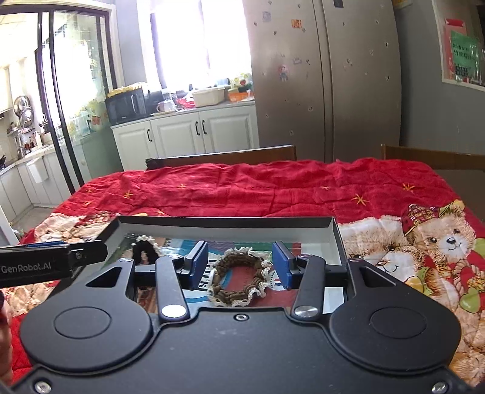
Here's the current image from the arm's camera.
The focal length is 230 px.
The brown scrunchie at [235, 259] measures 2.0 inches across.
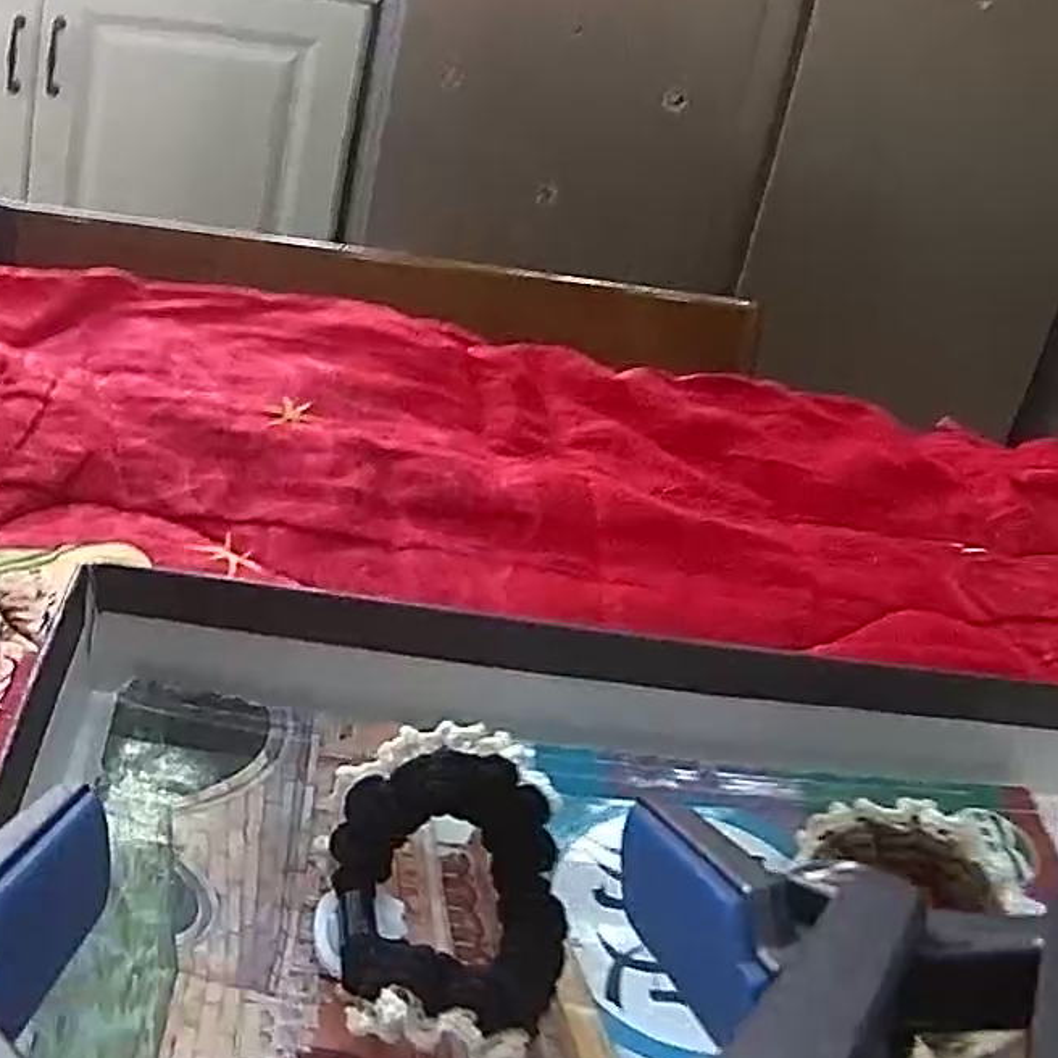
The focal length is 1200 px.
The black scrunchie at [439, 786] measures 1.7 inches across.
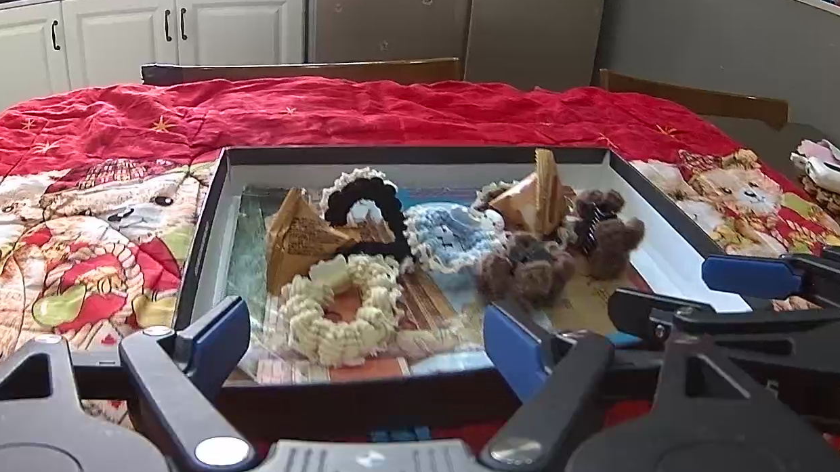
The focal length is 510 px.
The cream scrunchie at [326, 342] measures 2.3 inches across.
